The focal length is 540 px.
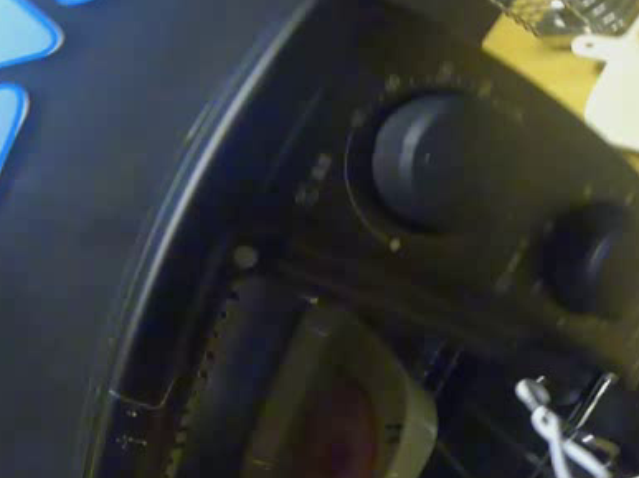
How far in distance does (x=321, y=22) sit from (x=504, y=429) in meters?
0.155

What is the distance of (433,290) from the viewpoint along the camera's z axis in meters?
0.131

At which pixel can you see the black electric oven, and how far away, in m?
(306,196), 0.116 m

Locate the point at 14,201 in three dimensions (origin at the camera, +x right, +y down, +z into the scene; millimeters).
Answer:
(-254, -56, 388)

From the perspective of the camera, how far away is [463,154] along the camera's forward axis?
11.7cm

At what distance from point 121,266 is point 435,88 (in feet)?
1.192

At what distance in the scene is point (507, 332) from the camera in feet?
0.470

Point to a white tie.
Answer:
(544,414)

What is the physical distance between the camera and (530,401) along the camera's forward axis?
15.1 centimetres

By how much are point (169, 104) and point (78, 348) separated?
23.8 cm

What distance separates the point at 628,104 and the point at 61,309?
0.437 m

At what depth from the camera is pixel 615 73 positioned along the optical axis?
0.263 metres

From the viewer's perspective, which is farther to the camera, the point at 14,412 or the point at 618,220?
the point at 14,412

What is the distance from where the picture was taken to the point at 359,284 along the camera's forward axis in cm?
12.5

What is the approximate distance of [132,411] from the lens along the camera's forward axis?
0.116 meters

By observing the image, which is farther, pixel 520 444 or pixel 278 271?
pixel 520 444

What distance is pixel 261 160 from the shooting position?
112 millimetres

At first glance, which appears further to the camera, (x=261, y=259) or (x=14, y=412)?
(x=14, y=412)

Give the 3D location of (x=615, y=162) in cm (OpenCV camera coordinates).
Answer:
(8.8, -3.3, 14.6)
